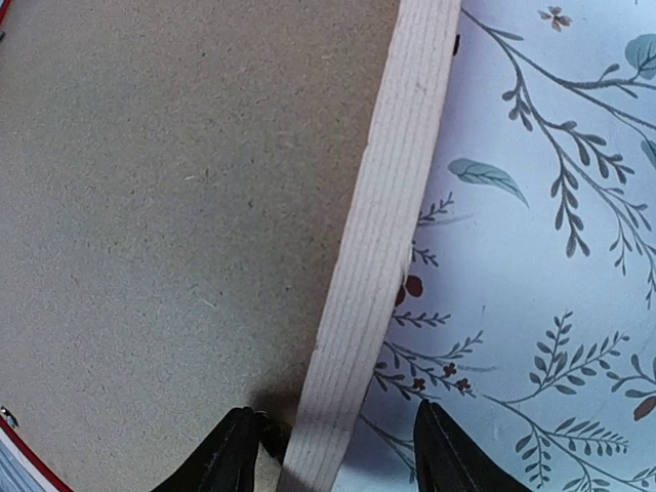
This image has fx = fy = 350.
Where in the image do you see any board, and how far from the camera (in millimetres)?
185,205, 111 mm
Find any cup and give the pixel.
Not in the image
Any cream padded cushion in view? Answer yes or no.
No
